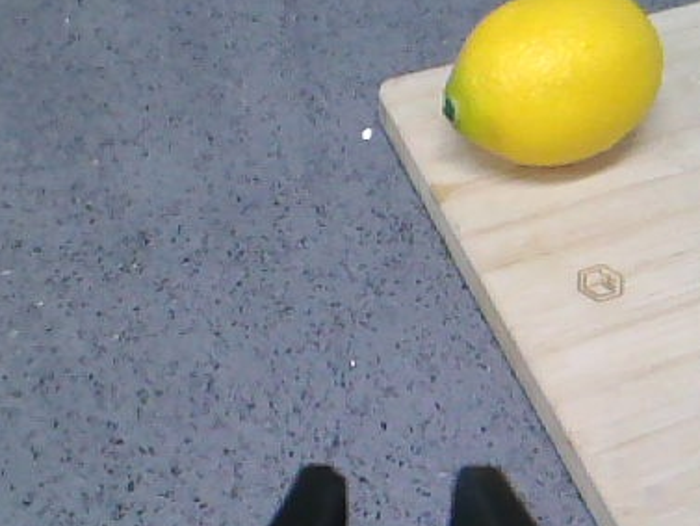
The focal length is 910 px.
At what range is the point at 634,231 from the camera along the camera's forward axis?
339 millimetres

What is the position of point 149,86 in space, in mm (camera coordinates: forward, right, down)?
(437, -94, -83)

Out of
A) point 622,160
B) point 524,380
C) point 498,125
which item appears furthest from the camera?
point 622,160

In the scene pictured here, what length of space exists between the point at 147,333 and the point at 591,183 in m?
0.18

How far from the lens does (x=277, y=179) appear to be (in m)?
0.39

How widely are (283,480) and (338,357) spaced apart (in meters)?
0.05

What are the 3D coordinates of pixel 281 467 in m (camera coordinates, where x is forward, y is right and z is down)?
(0.304, -0.023, 0.068)

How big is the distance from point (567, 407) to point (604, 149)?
0.367 ft

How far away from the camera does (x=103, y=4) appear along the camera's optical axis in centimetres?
48.1

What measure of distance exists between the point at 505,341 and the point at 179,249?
0.14m

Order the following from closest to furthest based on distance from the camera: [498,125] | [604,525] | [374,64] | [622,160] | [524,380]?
[604,525] < [524,380] < [498,125] < [622,160] < [374,64]

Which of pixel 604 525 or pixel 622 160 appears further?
pixel 622 160

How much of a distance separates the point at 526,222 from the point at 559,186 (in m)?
0.02

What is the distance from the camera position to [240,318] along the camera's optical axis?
1.133 feet

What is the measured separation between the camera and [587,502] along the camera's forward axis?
284 millimetres

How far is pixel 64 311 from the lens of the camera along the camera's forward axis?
0.35 meters

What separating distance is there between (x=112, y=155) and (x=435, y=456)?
0.659 ft

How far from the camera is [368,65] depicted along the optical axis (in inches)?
17.35

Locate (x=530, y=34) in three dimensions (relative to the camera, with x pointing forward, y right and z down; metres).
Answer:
(0.326, 0.064, -0.082)

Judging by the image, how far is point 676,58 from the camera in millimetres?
406

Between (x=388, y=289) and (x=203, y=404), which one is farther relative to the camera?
(x=388, y=289)

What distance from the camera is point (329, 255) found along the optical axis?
0.36 metres

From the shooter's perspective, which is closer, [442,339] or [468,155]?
[442,339]
